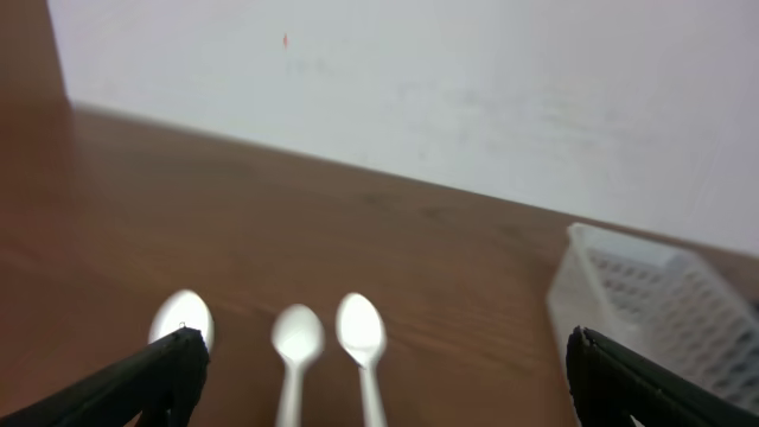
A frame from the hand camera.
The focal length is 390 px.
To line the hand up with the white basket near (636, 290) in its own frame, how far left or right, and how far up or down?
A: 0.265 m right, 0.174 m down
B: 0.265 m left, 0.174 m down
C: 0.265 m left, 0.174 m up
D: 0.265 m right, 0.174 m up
A: 0.265 m right, 0.174 m down

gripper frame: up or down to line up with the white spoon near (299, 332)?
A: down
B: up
A: down

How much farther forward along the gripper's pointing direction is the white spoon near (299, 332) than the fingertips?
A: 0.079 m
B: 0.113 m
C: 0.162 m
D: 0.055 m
C: 0.162 m

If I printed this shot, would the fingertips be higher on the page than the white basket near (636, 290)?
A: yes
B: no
B: no

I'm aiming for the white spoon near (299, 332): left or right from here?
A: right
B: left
B: left

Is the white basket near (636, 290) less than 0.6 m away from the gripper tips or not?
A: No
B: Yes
B: Yes

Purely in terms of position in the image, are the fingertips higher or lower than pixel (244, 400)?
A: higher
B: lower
A: higher

